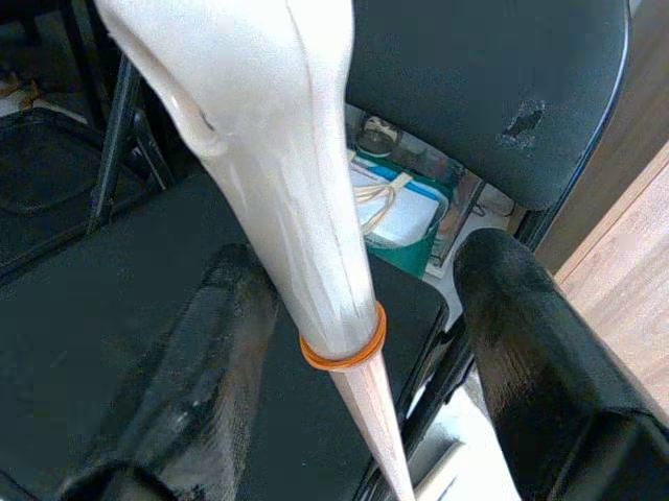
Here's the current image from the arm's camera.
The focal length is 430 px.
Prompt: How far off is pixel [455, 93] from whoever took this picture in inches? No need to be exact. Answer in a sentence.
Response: The z-distance from the camera to pixel [455, 93] is 13 inches.

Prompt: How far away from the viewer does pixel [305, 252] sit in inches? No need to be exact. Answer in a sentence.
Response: Pixel [305, 252] has a depth from the camera of 3 inches.

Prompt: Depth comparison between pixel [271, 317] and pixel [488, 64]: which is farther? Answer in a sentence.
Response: Of the pair pixel [271, 317] and pixel [488, 64], the one farther out is pixel [488, 64].

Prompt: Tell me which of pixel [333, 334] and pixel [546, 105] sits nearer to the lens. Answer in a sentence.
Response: Comparing pixel [333, 334] with pixel [546, 105], the nearer to the camera is pixel [333, 334].

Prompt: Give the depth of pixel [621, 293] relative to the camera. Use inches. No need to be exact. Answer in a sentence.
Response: The image puts pixel [621, 293] at a depth of 24 inches.

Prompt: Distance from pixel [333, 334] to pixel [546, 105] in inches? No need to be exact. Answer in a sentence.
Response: Taking depth into account, pixel [546, 105] and pixel [333, 334] are 11 inches apart.

